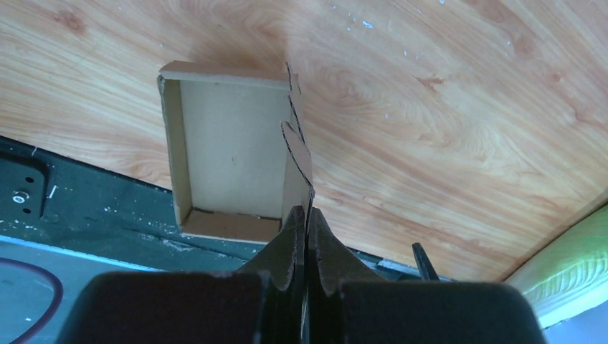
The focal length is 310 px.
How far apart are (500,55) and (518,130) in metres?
0.087

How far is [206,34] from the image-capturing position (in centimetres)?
21.4

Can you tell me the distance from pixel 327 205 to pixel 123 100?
8.14 inches

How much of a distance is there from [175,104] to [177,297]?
0.207 m

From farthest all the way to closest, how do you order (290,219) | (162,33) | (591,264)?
(591,264), (162,33), (290,219)

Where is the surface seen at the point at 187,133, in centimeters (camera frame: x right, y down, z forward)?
(-9.2, -3.1, 23.3)

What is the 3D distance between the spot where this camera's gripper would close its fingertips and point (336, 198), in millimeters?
178

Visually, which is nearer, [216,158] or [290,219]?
[290,219]

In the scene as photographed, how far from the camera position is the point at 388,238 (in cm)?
37.4

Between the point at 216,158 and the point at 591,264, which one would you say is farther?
the point at 591,264

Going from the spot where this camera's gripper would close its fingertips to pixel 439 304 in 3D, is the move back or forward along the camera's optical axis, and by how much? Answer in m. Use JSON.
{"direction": "back", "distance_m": 0.118}

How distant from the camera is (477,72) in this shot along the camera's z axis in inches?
9.93

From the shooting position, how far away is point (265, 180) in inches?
10.25

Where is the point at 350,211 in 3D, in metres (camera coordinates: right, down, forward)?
(0.044, 0.040, 0.338)

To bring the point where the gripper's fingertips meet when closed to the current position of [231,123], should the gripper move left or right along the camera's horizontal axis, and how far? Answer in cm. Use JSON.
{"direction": "left", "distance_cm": 5.7}

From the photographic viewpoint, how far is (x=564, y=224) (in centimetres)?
39.6

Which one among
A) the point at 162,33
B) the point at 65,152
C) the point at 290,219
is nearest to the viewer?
the point at 290,219

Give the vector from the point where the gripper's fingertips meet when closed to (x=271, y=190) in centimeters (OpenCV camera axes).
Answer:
(-3.1, -0.4, 11.6)

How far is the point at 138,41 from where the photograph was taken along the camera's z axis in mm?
212

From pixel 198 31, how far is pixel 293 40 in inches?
2.58

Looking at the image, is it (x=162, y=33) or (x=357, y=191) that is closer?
(x=162, y=33)

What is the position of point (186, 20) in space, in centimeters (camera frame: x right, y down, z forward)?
(-8.3, -10.4, 20.7)

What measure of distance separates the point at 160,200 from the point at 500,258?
0.439m

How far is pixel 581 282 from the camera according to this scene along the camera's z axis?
0.358 m

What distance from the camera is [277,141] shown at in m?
0.243

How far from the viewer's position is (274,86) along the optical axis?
0.638ft

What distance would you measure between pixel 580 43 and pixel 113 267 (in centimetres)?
49.6
